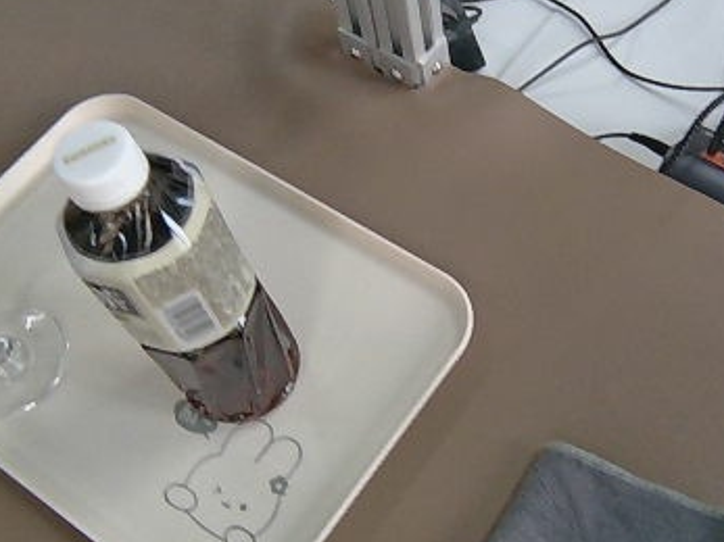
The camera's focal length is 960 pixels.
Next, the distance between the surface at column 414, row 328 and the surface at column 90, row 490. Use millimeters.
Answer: Roughly 191 millimetres
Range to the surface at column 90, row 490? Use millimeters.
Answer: Roughly 522 millimetres
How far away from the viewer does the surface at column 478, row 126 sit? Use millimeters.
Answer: Roughly 597 millimetres
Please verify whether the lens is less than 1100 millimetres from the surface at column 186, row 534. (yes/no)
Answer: Yes
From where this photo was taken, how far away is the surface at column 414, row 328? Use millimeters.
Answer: Roughly 537 millimetres
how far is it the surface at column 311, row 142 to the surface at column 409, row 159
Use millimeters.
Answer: Roughly 64 millimetres
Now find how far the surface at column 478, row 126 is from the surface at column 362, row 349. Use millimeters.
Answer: Roughly 164 millimetres
